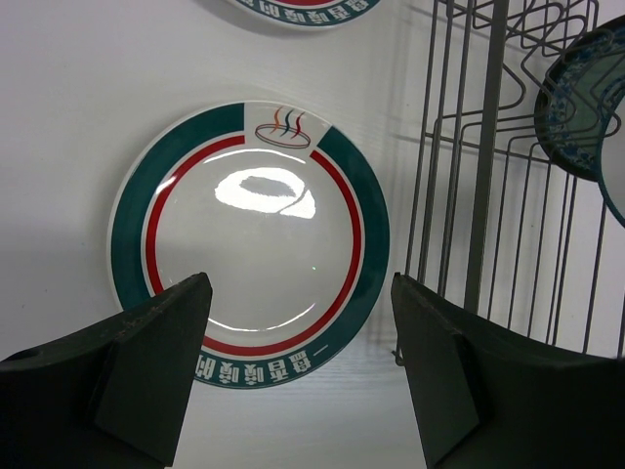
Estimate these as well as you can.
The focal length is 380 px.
Q: how far forward along the gripper's pointing direction is the small plate @ (252, 194) relative to the finger tips
(in centimeters)
A: 11.9cm
Q: Gripper needs to go left or right to reach the small plate @ (252, 194)?
A: left
